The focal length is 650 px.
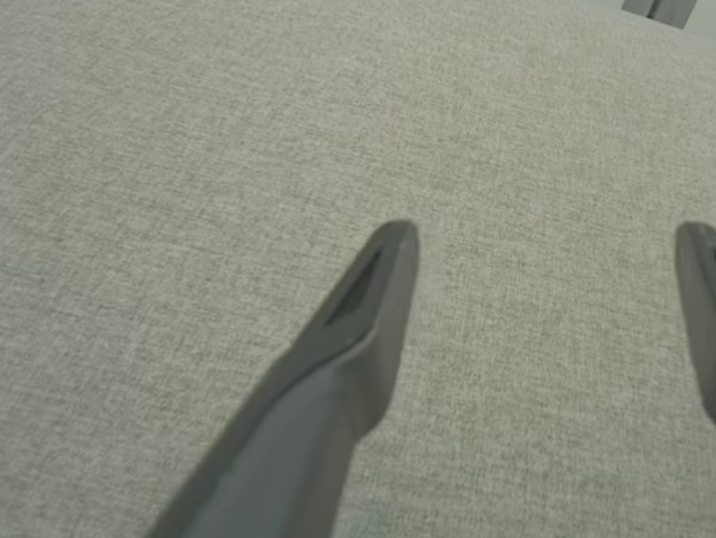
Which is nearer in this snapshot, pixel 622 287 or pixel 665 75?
pixel 622 287

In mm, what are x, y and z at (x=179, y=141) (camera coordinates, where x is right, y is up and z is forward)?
(-57, 43, 229)

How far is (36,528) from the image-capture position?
0.513 feet

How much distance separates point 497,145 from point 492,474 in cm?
13.1

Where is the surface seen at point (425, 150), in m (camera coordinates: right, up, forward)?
(0.025, 0.045, 0.239)

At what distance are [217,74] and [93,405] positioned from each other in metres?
0.134

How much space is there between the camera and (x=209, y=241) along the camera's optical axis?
203 millimetres

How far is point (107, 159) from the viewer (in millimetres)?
222

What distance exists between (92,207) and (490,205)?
12.2cm

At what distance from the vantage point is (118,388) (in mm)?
175

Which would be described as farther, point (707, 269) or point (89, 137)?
point (89, 137)

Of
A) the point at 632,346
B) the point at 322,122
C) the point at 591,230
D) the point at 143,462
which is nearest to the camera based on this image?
the point at 143,462

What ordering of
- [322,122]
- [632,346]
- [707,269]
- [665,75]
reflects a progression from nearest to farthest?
[707,269]
[632,346]
[322,122]
[665,75]

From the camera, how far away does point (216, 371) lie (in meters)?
0.179

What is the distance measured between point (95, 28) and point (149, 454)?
0.176 m

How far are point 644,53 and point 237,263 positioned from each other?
0.258 m

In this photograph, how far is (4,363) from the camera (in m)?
0.177

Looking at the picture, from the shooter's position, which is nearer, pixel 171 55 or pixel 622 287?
pixel 622 287

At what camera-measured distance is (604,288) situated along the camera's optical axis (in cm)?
20.3

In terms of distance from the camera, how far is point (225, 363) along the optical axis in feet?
0.593

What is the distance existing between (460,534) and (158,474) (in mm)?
70

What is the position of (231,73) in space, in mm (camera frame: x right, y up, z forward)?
(-46, 75, 257)

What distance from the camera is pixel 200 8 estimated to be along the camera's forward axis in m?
0.286
